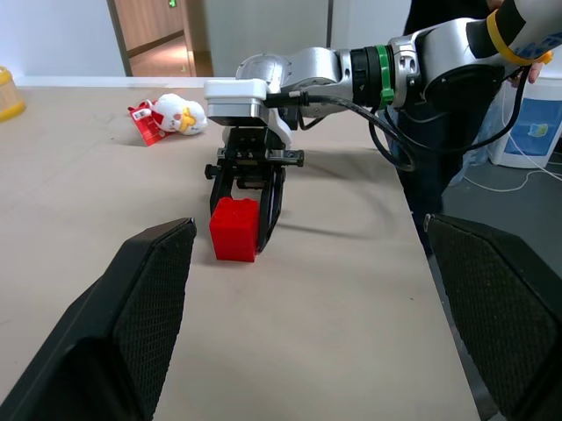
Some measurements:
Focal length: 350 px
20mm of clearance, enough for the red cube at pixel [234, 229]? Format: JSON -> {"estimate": false}
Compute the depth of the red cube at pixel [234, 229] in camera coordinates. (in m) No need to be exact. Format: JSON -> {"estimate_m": 0.25}
